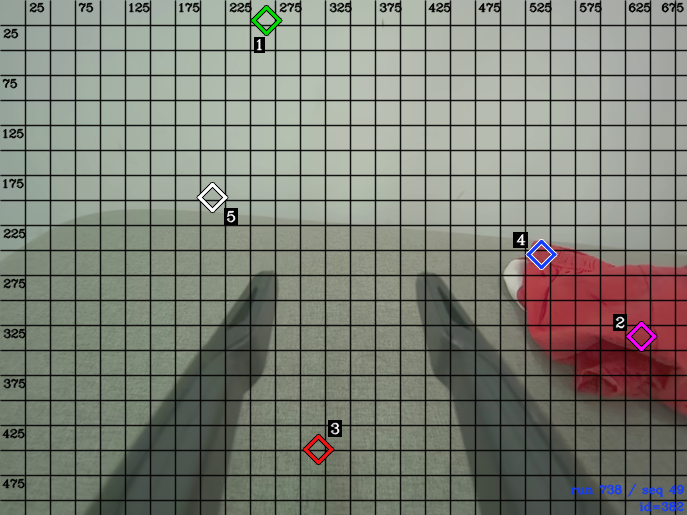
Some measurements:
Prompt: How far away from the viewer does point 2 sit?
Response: 204 mm

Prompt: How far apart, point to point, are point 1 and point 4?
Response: 481 mm

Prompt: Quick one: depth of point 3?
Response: 186 mm

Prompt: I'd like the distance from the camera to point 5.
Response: 611 mm

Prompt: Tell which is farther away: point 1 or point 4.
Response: point 1

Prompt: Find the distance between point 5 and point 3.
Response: 523 mm

